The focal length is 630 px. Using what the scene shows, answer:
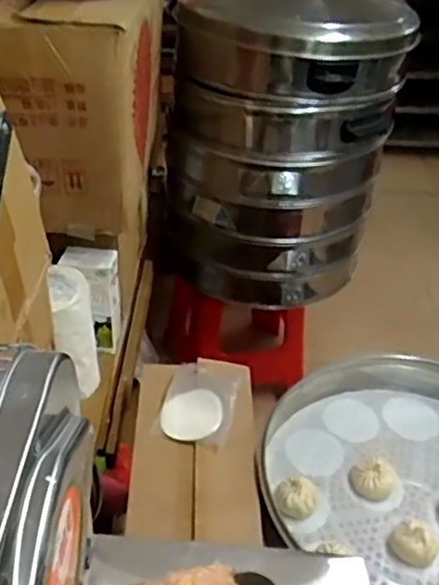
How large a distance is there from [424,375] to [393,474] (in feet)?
0.758

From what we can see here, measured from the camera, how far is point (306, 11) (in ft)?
4.342

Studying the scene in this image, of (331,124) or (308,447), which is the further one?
(331,124)

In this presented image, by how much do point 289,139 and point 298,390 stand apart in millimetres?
608

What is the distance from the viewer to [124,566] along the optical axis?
0.677 meters

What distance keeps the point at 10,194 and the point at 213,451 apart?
1.727 feet

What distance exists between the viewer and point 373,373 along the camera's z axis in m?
1.225

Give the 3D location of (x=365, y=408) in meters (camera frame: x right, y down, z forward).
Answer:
(0.266, 0.213, 1.175)

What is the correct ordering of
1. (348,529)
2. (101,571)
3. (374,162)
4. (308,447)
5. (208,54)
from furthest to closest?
(374,162)
(208,54)
(308,447)
(348,529)
(101,571)

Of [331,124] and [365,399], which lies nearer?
[365,399]

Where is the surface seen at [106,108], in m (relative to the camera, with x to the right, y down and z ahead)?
(-0.167, -0.272, 0.919)

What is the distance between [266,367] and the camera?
6.104 ft

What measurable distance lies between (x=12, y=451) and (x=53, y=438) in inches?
1.55

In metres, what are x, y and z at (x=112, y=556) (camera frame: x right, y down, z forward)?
(-0.117, 0.291, 0.682)

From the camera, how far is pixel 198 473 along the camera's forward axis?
967 mm

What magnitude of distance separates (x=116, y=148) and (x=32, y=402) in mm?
649

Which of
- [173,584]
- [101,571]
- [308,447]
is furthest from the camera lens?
[308,447]

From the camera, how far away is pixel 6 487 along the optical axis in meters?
0.341

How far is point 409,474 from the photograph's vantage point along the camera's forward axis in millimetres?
1105

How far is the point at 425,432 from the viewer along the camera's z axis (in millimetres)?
1160

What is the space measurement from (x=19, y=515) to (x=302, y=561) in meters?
0.444

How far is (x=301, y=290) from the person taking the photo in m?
1.502

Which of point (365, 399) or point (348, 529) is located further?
point (365, 399)
